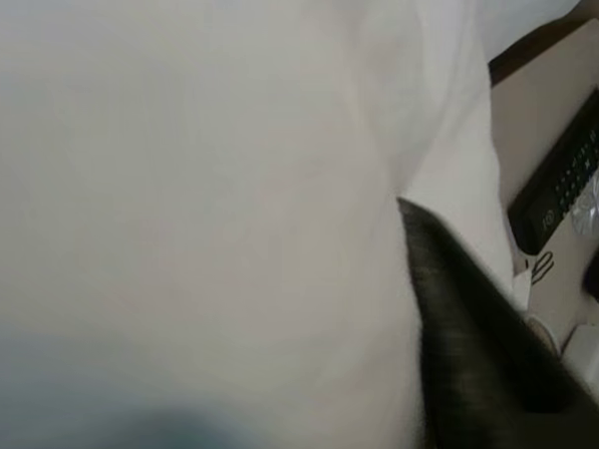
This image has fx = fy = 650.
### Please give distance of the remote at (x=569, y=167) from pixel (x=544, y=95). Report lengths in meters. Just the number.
0.070

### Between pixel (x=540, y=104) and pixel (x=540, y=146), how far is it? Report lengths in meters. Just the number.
0.037

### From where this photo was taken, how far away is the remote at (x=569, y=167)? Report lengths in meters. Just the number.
0.621

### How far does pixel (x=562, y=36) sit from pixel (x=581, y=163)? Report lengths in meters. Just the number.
0.116

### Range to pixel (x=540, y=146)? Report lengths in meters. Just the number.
0.611

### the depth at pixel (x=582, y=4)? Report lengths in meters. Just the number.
0.675

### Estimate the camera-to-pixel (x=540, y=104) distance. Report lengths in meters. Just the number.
0.599

